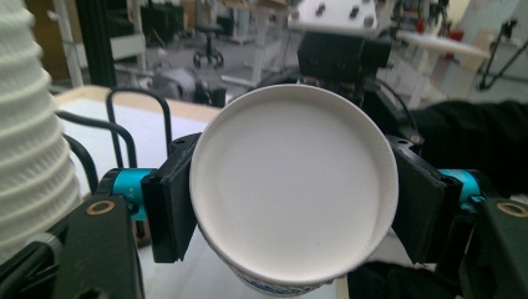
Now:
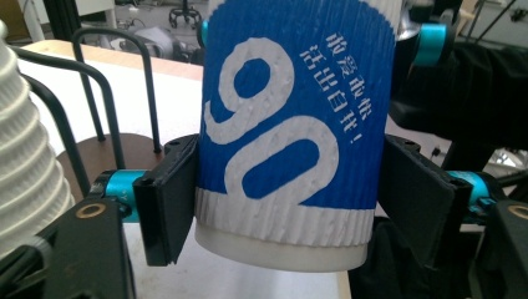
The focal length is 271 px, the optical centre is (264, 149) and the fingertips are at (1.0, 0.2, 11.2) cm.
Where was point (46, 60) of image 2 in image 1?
[84, 121]
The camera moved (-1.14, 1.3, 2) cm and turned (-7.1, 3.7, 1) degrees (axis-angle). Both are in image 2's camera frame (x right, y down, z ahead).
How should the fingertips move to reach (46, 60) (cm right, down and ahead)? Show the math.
In image 1: (84, 121)
Lens distortion: small
Without the rotation = (84, 121) rotated by (7.1, -3.7, -1) degrees = (53, 88)
Disparity in y = 88 − 60 = 28 px
Pixels from centre = 88 − 149 = -61 px
Depth = (focal length × move down − pixels from centre × move ahead) ÷ disparity = (271 × 1.3 − (-61) × 2) ÷ 28 = (352.3 − (-122)) ÷ 28 = 474.3 ÷ 28 = 16.9 cm
Right of the camera = (x − centre x) × depth ÷ focal length = (46 − 264) × 16.9 ÷ 271 = -13.6 cm
Down from the camera = (y − centre y) × depth ÷ focal length = (60 − 149) × 16.9 ÷ 271 = -5.6 cm
From the fingertips = (right, down, depth) − fingertips = (-13.6, -5.6, 16.9) − (1.0, 0.2, 11.2) = (-14.6, -5.8, 5.7) cm
Is that point where the fingertips would close? no
